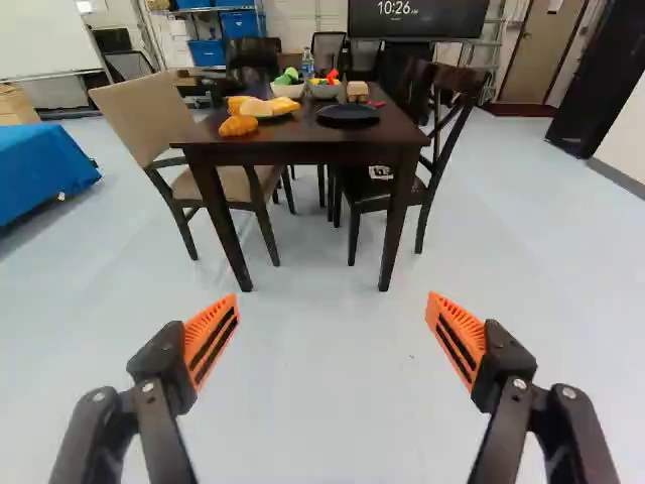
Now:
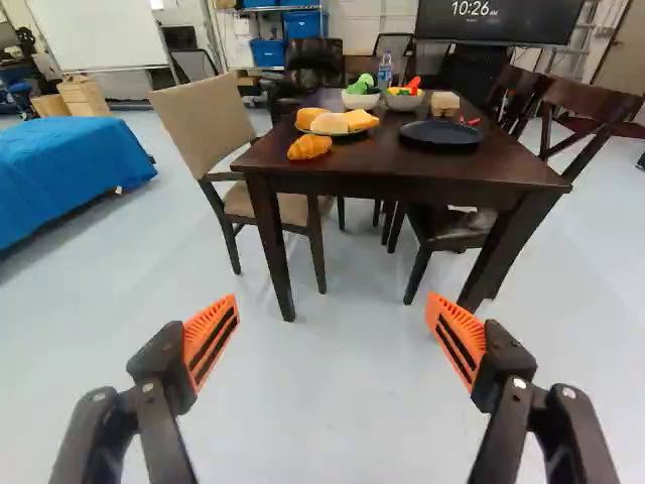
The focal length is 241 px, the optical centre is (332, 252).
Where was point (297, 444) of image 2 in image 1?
[260, 382]
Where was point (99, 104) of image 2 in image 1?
[28, 114]
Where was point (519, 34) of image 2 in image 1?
[438, 30]
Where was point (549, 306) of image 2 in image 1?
[464, 252]
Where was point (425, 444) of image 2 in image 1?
[366, 363]
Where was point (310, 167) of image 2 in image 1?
[239, 141]
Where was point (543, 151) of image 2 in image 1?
[437, 125]
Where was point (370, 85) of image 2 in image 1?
[294, 77]
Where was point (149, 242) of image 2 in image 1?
[101, 242]
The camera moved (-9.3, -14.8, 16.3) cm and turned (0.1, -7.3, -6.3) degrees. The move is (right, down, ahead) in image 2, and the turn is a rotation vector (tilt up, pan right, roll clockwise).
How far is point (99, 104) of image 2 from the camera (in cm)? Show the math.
Same point in image 1: (28, 114)
Lens distortion: too large to triangulate
Depth: about 377.5 cm
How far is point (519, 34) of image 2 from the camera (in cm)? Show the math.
Same point in image 1: (438, 30)
Lens distortion: too large to triangulate
Depth: about 248.4 cm
